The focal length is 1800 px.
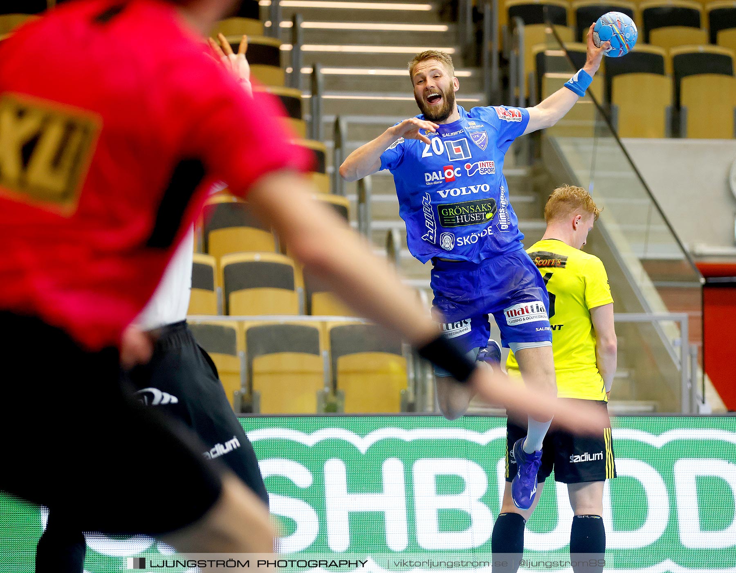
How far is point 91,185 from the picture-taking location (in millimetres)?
2420

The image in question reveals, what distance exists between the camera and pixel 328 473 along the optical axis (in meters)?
10.1

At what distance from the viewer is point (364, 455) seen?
10.2 m

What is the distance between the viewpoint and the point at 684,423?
10.7 meters

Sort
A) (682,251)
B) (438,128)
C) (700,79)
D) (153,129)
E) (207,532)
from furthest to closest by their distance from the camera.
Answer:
(700,79)
(682,251)
(438,128)
(207,532)
(153,129)

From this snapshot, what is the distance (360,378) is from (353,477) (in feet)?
8.12

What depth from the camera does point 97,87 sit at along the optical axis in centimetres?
239

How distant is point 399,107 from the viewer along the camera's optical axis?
22.1 metres

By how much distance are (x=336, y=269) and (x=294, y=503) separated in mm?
7796

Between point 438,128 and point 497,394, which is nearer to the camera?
point 497,394

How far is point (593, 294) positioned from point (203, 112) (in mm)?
6517

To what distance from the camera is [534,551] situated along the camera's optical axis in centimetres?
1002

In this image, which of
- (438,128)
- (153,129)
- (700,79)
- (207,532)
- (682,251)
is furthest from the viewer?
(700,79)

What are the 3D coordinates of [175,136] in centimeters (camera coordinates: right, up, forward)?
(-25, 20, 237)

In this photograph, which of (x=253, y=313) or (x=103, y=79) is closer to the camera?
(x=103, y=79)

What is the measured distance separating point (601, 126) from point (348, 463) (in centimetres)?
661

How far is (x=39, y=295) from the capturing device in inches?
97.1

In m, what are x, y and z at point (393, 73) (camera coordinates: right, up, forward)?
(0.32, 2.69, 22.75)

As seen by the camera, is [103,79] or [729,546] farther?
[729,546]

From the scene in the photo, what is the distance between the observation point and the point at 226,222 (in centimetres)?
1675

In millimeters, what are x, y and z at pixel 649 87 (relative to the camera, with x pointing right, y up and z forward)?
(3269, 2312, 20891)

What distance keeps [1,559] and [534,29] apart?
1380 cm

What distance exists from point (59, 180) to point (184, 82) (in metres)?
0.22
